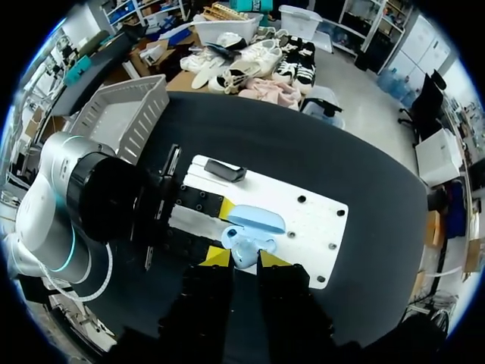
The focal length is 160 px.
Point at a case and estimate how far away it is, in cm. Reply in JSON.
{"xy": [254, 221], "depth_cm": 12.1}
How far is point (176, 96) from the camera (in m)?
0.328
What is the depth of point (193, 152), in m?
0.288
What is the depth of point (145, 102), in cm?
23.9
